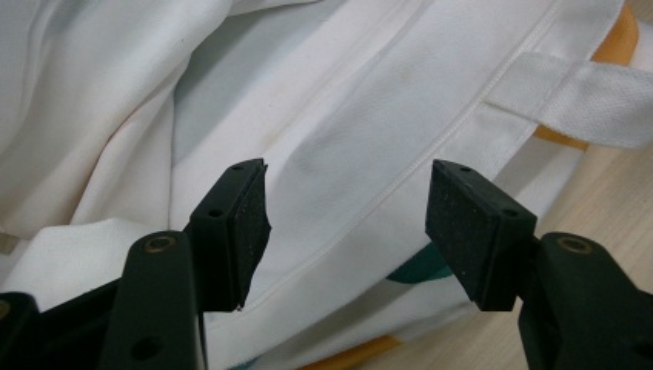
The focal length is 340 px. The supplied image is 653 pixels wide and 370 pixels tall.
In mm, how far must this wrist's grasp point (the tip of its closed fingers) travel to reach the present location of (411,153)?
41

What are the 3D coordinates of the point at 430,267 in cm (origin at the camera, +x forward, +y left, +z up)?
(12.6, -3.9, -3.1)

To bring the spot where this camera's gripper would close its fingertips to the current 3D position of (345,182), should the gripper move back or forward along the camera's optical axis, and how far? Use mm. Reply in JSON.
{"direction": "forward", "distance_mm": 36}

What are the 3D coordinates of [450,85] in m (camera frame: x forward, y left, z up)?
(0.143, -0.053, 0.043)

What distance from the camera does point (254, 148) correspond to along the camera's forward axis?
7.36 inches

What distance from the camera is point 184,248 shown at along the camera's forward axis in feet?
0.224

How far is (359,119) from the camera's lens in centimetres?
15.1

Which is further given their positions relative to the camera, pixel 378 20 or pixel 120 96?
pixel 378 20

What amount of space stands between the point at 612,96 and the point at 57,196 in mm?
230

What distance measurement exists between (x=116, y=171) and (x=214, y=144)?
0.052 meters

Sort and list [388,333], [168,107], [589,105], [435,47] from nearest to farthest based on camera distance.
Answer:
[589,105], [388,333], [435,47], [168,107]

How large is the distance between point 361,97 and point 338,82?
0.134 feet

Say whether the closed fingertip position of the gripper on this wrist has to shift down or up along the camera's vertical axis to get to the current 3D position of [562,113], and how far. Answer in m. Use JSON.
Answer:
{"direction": "up", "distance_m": 0.025}

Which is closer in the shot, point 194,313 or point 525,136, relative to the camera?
point 194,313

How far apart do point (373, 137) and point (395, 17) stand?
89 millimetres

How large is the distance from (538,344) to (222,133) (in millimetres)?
175

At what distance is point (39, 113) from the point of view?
15.8 cm

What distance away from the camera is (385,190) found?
137mm

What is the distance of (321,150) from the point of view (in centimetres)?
15.3

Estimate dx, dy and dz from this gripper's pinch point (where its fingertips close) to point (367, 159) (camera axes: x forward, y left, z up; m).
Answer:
(0.035, -0.008, 0.013)

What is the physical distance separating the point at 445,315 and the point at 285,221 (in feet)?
0.253

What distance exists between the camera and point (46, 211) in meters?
0.165

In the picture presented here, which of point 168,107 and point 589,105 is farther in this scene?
point 168,107

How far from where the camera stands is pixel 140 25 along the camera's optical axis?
16.9 centimetres

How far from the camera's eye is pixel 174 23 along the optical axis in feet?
0.556

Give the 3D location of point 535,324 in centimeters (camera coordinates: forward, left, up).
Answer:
(6.7, -4.2, -2.8)

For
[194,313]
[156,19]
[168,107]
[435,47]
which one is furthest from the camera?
[168,107]
